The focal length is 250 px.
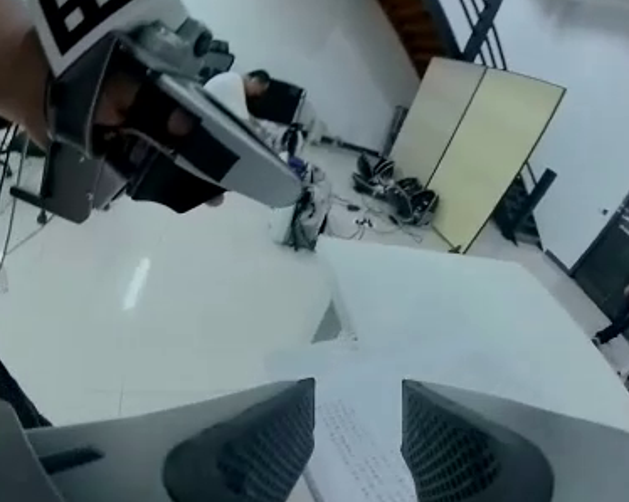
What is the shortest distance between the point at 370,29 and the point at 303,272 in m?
4.162

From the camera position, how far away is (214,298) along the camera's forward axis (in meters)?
1.202

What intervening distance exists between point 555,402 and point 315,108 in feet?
14.818

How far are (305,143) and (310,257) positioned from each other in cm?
286.1

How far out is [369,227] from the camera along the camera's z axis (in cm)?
220.6

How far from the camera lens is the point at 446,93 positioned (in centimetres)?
239.7

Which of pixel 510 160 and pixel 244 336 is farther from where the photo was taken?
pixel 510 160

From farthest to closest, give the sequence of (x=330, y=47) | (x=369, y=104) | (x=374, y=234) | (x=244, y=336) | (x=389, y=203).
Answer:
(x=369, y=104) > (x=330, y=47) > (x=389, y=203) > (x=374, y=234) > (x=244, y=336)

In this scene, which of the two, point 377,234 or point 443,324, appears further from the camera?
point 377,234

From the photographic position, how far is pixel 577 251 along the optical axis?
312.2 cm

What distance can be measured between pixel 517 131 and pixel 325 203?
72.96 inches

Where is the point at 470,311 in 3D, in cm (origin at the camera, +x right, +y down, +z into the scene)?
(23.9, 9.4, 33.9)

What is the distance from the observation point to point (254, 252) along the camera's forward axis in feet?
5.017

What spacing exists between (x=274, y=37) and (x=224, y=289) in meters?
3.788

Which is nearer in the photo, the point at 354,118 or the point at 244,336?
the point at 244,336

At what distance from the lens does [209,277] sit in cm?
129.0

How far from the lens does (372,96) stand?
13.014 ft

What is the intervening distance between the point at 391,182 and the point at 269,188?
3004 mm

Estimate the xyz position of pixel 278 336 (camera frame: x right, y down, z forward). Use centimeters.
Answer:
(-17.2, 39.1, 113.4)

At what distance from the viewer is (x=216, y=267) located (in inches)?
53.36

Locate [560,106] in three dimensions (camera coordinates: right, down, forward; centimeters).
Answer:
(463.8, -293.8, 315.5)

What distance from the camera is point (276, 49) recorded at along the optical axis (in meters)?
3.237

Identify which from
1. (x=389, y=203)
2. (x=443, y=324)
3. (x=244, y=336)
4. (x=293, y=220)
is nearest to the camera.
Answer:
(x=443, y=324)
